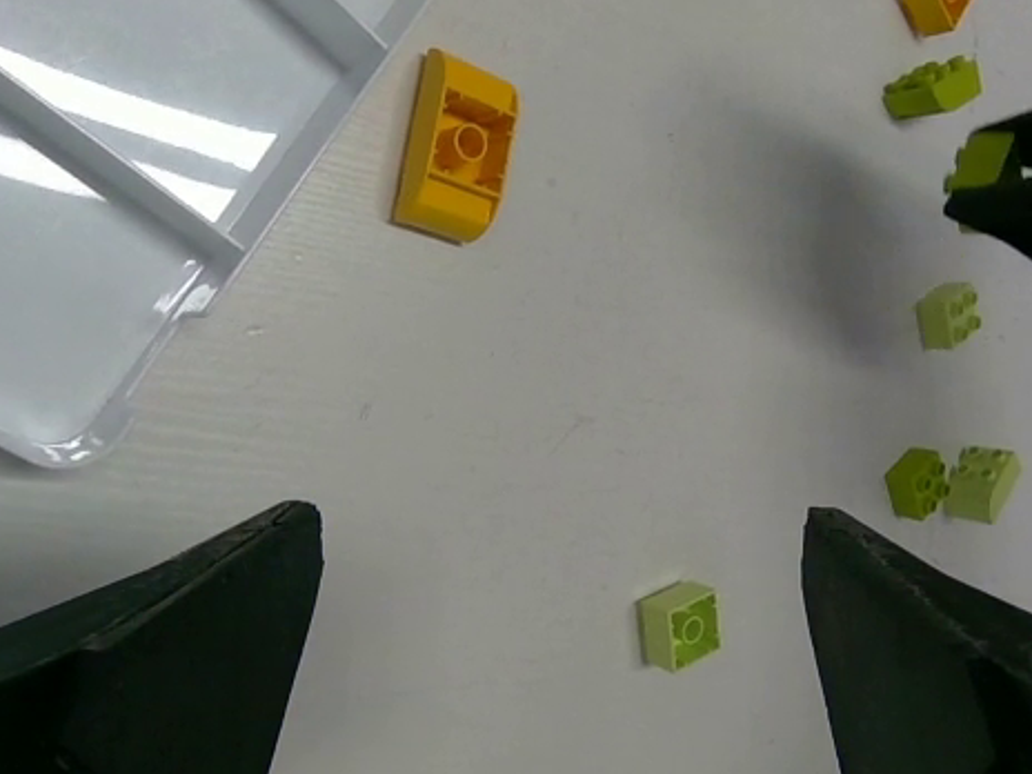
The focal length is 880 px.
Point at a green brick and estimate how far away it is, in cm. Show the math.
Location: (681, 634)
Endpoints: (674, 585), (686, 666)
Size in pixels = √((686 − 674)² + (666 − 585)²) = 82 px
Real size ≈ 3.8 cm
Depth = focal length × real size / size in pixels = 880 × 3.8 / 82 = 40.8 cm
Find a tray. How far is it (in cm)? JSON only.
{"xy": [132, 61], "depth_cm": 25.8}
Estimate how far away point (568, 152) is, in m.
0.362
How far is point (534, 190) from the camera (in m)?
0.354
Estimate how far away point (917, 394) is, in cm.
54.1
